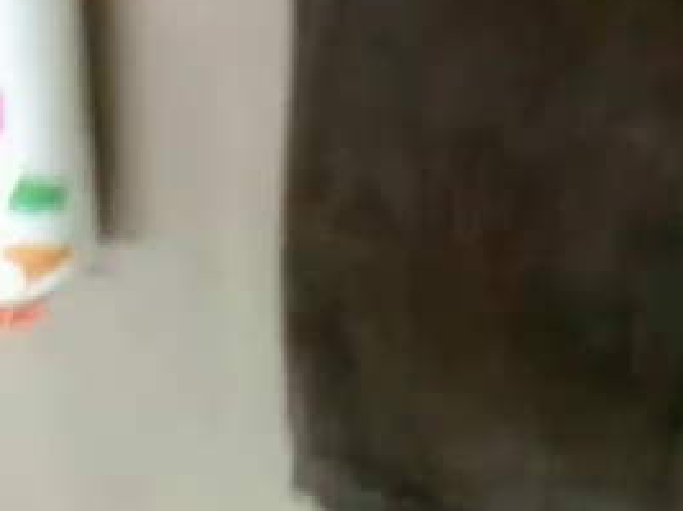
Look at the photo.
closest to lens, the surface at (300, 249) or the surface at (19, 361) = The surface at (300, 249)
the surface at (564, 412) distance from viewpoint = 230 millimetres
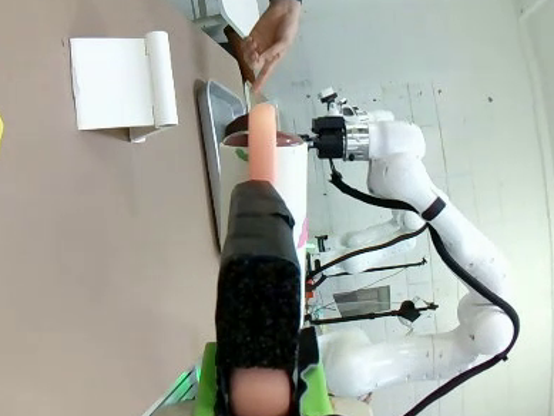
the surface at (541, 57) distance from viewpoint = 3329 millimetres
